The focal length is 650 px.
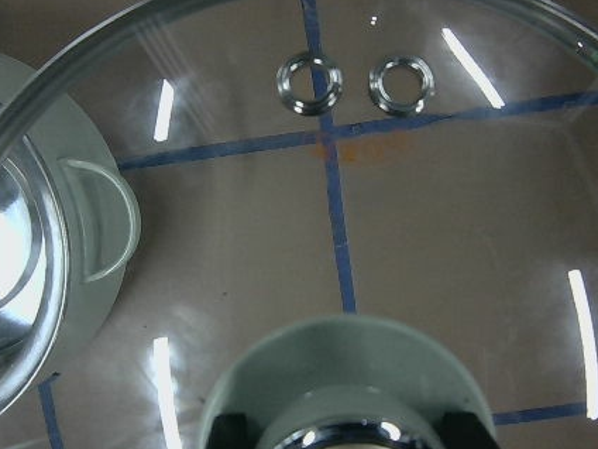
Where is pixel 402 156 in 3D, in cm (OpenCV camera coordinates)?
(7.6, -5.0, 47.7)

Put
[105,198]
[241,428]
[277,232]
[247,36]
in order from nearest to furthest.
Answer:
[241,428]
[105,198]
[247,36]
[277,232]

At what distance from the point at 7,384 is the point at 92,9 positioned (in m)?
0.261

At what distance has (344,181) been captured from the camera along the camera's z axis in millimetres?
481

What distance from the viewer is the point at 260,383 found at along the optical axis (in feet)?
0.504

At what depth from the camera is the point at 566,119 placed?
47.0 centimetres

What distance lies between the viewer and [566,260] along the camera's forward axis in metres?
0.488

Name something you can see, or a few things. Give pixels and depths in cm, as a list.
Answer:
- lid (435, 228): 48.6 cm

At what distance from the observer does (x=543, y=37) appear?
0.180 metres

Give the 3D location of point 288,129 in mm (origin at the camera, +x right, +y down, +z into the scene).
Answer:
(-8, -70, 475)

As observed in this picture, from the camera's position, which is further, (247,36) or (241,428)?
(247,36)

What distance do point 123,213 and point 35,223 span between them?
0.071m

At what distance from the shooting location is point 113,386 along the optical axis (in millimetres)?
512

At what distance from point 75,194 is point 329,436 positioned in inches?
11.25

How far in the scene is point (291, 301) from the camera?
0.498m

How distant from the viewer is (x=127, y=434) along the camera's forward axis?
1.701ft

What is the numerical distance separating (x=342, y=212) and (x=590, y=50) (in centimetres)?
31.6

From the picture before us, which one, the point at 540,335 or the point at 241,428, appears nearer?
the point at 241,428
